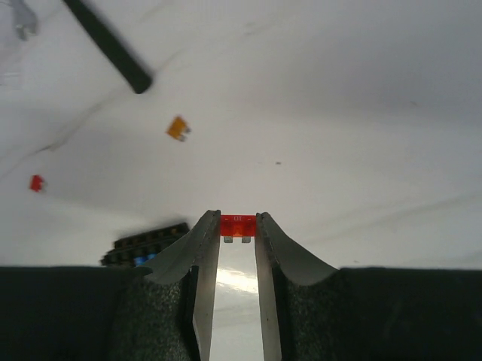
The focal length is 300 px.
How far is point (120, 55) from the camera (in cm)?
27.7
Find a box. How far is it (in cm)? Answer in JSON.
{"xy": [147, 244], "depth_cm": 27.9}
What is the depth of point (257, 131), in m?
0.254
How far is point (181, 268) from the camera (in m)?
0.077
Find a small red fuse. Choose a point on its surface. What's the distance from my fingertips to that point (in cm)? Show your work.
Where the fingertips would meet: pixel (231, 218), depth ≈ 14.9 cm
Small red fuse: pixel (237, 226), depth ≈ 14.8 cm
Ahead = object depth − fingertip depth = 14.8 − 14.9 = -0.1 cm
Right of the fingertips ≈ 0.3 cm
Down from the fingertips ≈ 0.4 cm
Total distance = √(ahead² + right² + down²) = √((-0.1)² + 0.3² + 0.4²) = 0.5 cm
